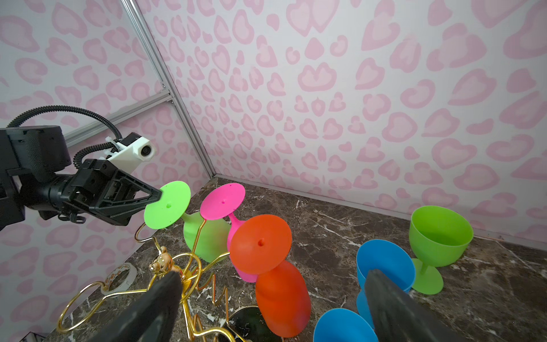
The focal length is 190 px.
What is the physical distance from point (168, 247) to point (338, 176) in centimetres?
63.0

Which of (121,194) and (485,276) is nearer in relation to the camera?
(121,194)

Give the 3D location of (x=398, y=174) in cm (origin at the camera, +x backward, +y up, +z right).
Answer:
(-51.9, -0.7, 34.3)

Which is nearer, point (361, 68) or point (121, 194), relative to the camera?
point (121, 194)

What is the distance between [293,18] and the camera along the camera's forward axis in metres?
0.444

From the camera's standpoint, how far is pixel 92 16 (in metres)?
0.576

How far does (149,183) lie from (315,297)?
2.359ft

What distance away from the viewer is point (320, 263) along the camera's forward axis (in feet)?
1.643

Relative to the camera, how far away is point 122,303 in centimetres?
55.1

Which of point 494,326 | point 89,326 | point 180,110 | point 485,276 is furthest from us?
point 180,110

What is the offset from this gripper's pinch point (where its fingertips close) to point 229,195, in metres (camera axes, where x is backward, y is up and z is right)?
(-0.216, 0.014, -0.067)

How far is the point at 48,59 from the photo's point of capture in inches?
20.39

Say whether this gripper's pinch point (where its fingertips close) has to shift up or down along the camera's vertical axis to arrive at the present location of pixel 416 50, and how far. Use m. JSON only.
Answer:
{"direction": "up", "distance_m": 0.270}

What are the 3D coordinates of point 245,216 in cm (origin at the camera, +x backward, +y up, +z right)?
(-69.5, -15.3, -9.6)

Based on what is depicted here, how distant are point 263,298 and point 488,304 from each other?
44.4cm

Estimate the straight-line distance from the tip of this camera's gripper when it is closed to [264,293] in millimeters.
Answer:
197

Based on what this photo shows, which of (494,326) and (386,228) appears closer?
(494,326)

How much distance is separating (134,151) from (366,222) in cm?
59.2

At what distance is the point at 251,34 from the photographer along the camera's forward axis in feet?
1.687

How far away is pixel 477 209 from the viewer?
46.5 centimetres

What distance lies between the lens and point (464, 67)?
1.141 feet

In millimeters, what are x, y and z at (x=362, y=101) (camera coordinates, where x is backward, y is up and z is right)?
(-466, 160, 221)

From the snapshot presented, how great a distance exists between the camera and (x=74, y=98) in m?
0.567

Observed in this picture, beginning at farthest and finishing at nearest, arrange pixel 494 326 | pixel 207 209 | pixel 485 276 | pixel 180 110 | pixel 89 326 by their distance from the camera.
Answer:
pixel 180 110 > pixel 89 326 > pixel 485 276 > pixel 494 326 > pixel 207 209

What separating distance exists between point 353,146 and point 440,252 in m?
0.299

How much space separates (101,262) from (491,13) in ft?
3.777

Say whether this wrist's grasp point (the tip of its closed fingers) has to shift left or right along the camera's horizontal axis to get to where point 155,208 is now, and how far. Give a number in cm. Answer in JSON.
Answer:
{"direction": "left", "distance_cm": 17.7}
